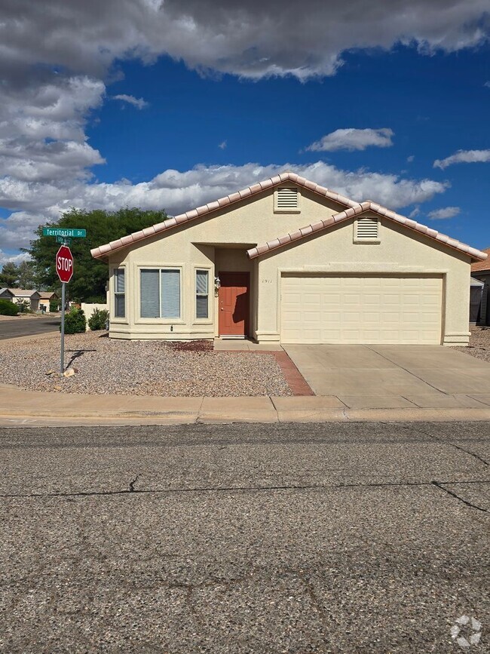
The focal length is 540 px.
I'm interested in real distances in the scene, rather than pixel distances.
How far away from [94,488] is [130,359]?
8.87 m

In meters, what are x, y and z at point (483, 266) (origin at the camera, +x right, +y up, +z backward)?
(12.51, 3.16, -28.33)

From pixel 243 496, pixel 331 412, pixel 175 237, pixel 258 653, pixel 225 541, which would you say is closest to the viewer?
pixel 258 653

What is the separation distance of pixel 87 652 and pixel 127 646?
8.3 inches

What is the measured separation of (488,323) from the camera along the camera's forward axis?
1066 inches

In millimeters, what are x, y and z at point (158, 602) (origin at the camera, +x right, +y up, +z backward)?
(-533, -1699, -3336)

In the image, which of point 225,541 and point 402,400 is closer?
point 225,541

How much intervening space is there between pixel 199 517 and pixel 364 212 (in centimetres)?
1399

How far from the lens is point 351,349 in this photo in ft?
52.8

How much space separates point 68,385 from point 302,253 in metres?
8.78

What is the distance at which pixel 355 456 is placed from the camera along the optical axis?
258 inches

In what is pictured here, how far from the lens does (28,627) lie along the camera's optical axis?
3080mm

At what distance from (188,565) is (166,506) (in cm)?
113

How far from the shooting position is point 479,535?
169 inches

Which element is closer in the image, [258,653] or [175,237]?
[258,653]

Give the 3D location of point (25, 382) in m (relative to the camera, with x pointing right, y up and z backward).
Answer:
(-4.78, -1.20, -11.76)

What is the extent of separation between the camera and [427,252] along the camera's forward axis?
17.2m

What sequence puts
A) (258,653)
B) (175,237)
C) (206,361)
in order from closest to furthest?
(258,653)
(206,361)
(175,237)

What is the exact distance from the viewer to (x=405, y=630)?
120 inches

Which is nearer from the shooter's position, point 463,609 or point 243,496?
point 463,609

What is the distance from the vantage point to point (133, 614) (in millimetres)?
3209

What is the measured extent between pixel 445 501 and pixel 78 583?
10.9ft

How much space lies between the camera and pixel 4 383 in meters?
11.7
